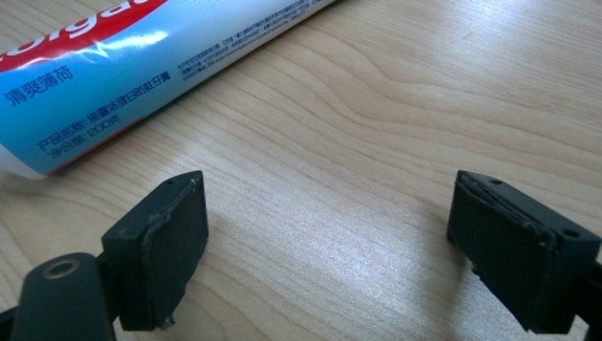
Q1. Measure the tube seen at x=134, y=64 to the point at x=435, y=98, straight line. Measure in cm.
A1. My estimate is 11.7 centimetres.

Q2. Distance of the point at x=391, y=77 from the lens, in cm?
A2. The depth is 13.7 centimetres.

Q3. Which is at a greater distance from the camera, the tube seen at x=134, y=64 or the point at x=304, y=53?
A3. I think the point at x=304, y=53.

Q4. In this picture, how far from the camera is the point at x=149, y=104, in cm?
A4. Maybe 11.4 centimetres.

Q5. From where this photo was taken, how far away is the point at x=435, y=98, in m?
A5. 0.131 metres or so.

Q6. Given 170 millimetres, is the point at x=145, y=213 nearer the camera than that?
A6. Yep.

